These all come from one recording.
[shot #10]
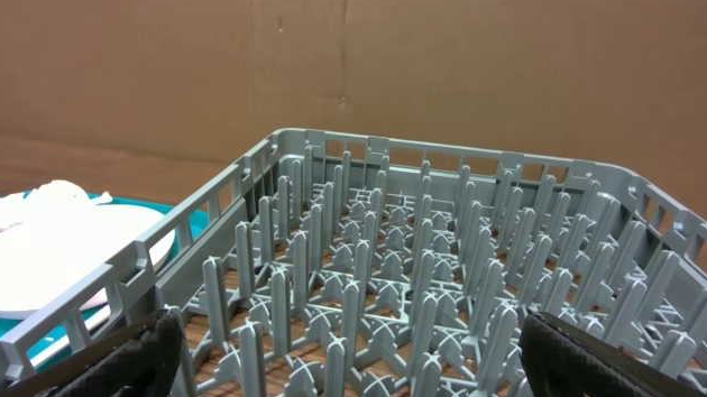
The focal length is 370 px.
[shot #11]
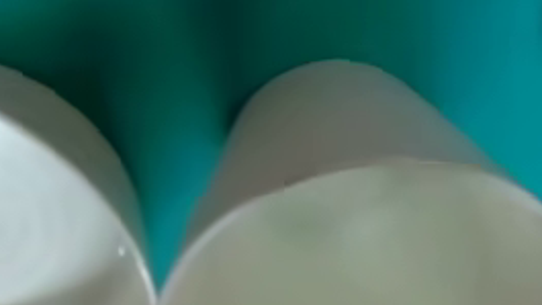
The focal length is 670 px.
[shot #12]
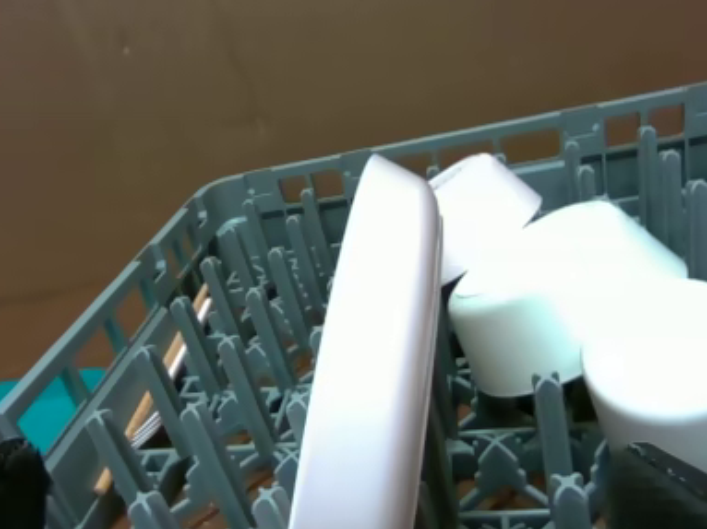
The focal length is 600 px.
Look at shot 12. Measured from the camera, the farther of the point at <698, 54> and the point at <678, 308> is the point at <698, 54>.
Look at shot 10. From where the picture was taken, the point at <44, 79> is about 26.2 in away.
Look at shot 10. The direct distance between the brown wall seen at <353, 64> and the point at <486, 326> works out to 16.2 in.
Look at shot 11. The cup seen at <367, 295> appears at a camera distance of 6.6 in.
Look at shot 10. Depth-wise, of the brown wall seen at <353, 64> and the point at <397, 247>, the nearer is the point at <397, 247>.
